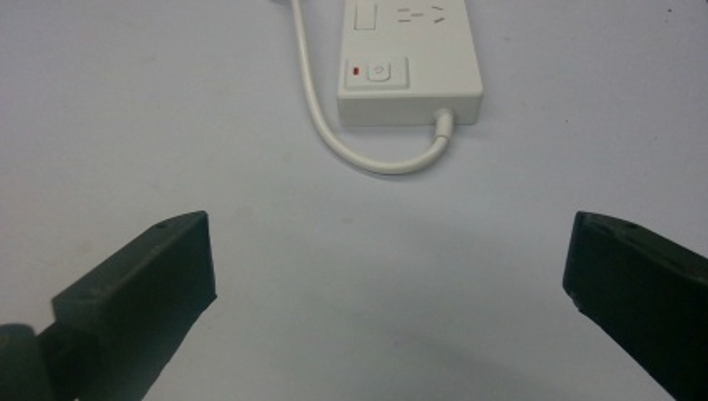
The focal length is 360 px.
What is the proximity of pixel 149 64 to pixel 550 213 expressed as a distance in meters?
0.294

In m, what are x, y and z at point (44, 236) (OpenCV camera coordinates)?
(-0.173, 0.020, 0.202)

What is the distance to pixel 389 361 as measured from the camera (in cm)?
15.9

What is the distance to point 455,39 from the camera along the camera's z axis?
230mm

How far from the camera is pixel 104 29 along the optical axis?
0.993 feet

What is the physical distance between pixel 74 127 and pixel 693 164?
384 mm

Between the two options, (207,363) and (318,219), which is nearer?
(207,363)

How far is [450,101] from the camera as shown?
21.0 cm

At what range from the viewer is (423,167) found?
0.675ft

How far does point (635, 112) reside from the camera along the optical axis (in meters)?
0.223

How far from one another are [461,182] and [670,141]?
127 mm

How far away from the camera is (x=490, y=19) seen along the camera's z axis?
27.7cm

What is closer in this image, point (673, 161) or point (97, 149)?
point (673, 161)

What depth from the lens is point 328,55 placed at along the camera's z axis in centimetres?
26.6

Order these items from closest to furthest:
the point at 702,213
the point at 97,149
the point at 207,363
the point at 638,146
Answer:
the point at 207,363 < the point at 702,213 < the point at 638,146 < the point at 97,149

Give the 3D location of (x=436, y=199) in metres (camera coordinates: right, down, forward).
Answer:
(0.046, 0.000, 0.199)

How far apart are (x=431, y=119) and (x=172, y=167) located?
0.161m

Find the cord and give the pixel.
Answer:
[366, 166]

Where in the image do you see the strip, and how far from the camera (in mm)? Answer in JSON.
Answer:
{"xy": [409, 57], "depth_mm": 223}
